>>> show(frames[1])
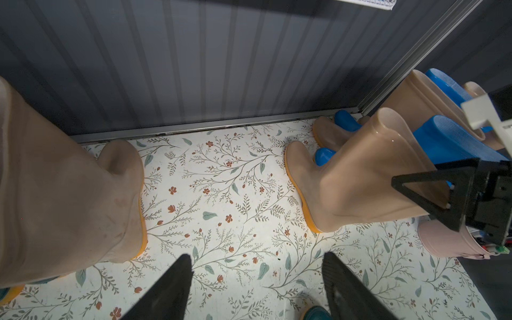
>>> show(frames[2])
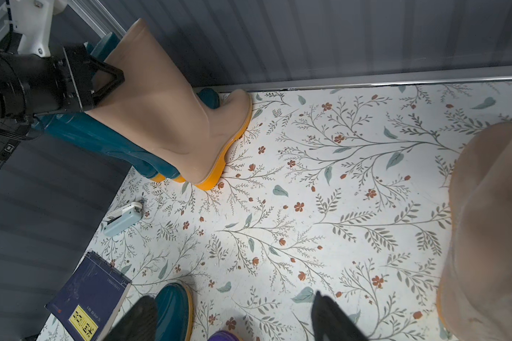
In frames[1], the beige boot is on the right.
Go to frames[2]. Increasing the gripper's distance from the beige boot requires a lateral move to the right.
